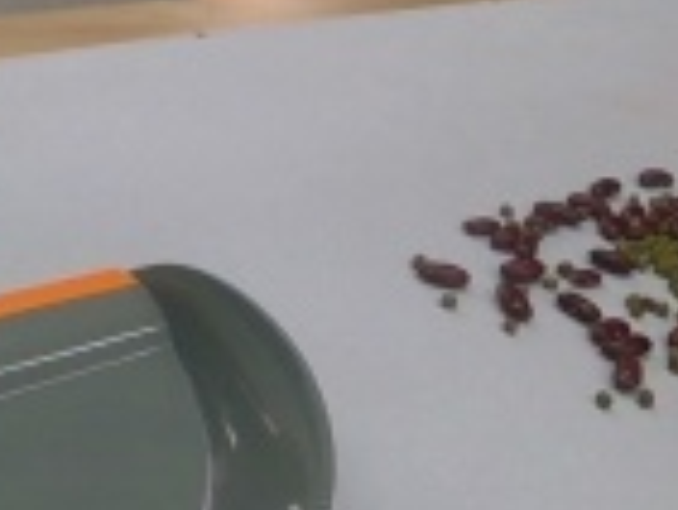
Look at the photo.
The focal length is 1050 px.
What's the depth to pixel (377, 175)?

39.2 cm or so.

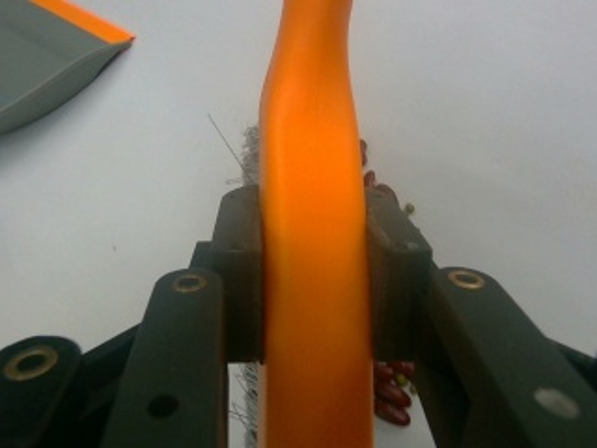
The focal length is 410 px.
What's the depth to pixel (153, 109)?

25.2 cm or so.

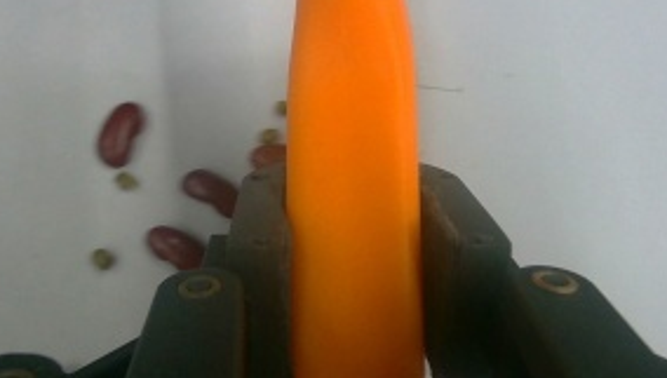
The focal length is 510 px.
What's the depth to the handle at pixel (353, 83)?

7.7 cm or so.

